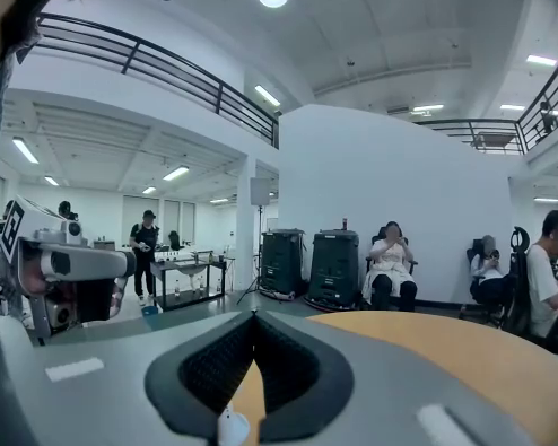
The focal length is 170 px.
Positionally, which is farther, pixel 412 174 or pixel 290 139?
pixel 290 139

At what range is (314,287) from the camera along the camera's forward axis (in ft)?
6.66

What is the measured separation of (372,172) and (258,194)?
1694 mm

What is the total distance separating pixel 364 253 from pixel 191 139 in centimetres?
289.7

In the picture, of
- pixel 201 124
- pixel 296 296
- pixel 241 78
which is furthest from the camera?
pixel 241 78

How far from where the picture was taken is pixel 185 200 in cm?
588.6

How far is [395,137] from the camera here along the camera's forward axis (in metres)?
2.16

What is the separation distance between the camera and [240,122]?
2.82 meters

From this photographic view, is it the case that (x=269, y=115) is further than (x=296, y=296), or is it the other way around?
(x=269, y=115)

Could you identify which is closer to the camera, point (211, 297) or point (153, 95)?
point (153, 95)

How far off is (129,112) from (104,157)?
2177 mm

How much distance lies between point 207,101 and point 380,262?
323.6cm

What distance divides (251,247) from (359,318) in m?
2.25

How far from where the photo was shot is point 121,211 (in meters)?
4.54

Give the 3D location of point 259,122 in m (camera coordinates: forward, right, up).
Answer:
(3.254, -0.371, 2.094)

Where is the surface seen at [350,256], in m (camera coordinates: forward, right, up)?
(1.907, 0.834, -0.385)

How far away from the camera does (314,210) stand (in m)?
2.79

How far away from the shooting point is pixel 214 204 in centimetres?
647.3

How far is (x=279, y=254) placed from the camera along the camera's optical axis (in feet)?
7.56

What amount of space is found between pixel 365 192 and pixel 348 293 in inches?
56.37

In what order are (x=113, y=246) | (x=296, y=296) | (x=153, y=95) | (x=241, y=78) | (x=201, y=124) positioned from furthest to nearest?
(x=113, y=246), (x=241, y=78), (x=296, y=296), (x=201, y=124), (x=153, y=95)

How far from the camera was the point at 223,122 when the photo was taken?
7.109ft

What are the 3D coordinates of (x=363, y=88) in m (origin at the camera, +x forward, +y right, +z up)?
(4.355, 2.713, 4.157)
